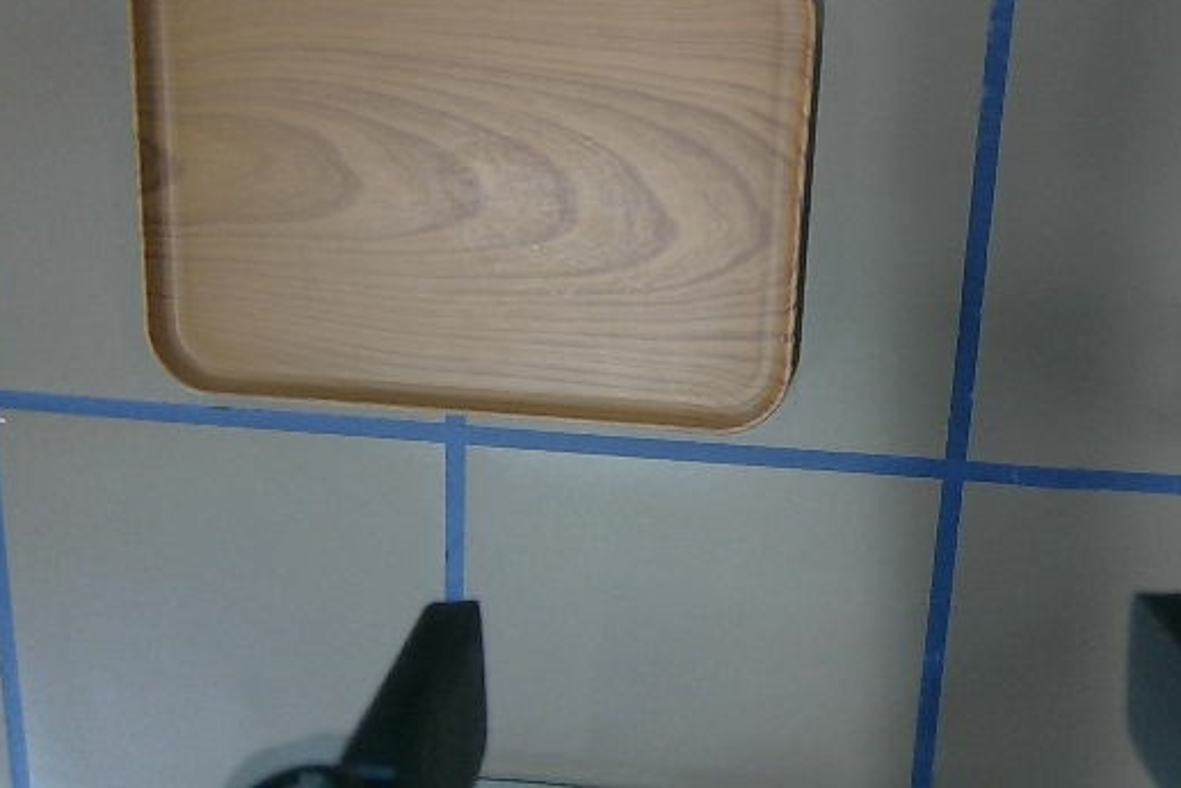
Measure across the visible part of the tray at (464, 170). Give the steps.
True size ≈ 30.7 cm
Edge pixels: (140, 157), (802, 191)
Size in the image = √((802 - 140)² + (191 - 157)²) = 663 px
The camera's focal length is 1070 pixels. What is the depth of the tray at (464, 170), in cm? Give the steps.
Distance = focal length · true size / size in the image = 1070 · 30.7 / 663 = 49.5 cm
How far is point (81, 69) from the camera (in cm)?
49.3
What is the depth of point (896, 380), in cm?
49.9
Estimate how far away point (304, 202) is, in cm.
49.7
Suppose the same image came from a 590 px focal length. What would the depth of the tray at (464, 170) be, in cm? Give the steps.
Distance = focal length · true size / size in the image = 590 · 30.7 / 663 = 27.3 cm
